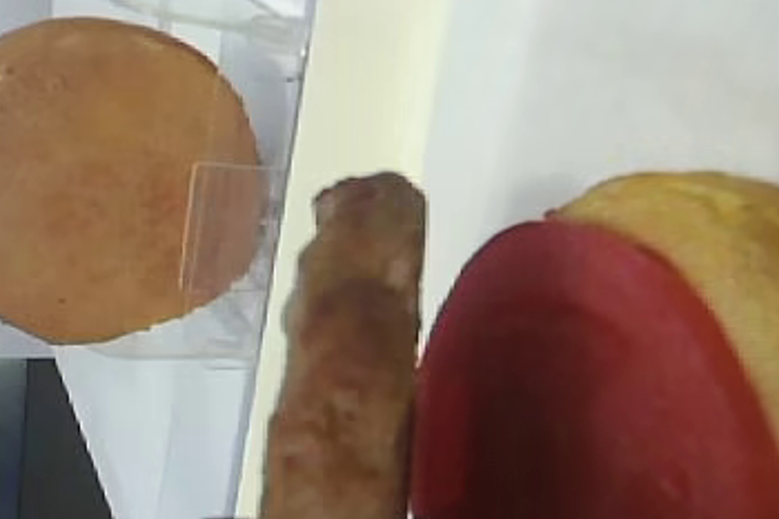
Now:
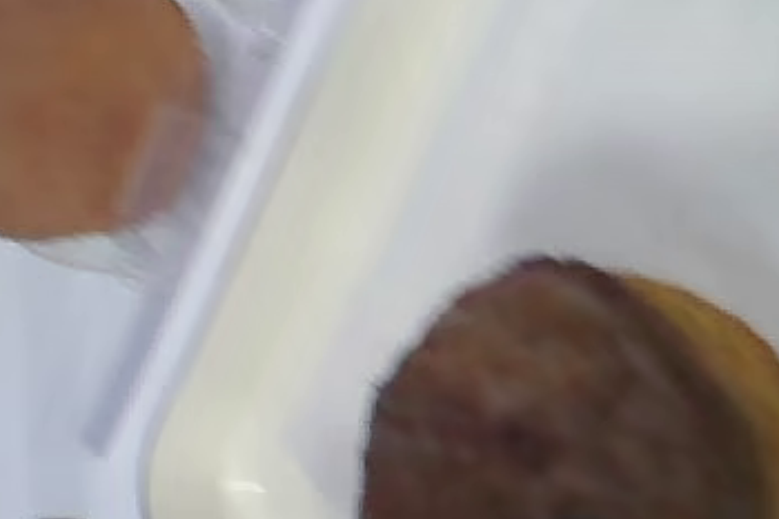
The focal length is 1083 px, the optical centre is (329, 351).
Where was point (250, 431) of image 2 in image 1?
hidden
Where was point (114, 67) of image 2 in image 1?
[133, 135]
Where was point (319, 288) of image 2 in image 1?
hidden
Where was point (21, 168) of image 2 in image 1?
[64, 266]
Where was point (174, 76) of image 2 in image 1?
[205, 129]
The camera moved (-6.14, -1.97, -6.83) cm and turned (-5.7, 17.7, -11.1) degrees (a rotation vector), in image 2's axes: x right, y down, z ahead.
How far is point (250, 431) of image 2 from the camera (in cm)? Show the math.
Match in image 1: hidden, so can't triangulate
Depth ≈ 34.5 cm
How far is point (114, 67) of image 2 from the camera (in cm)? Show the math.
Match in image 1: (133, 135)
Lens distortion: small
With the camera's turn undone = (133, 135) rotated by (5.7, -17.7, 11.1) degrees = (-189, -84)
Parallax in x = -189 - 114 = -303 px
Pixels from centre = -189 - 329 = -518 px
Depth = (focal length × move right - pixels from centre × move ahead) / parallax = (1083 × (-6.14) - (-518) × (-6.83)) / (-303) = (-6649.62 - 3537.94) / (-303) = -10187.56 / (-303) = 33.6 cm
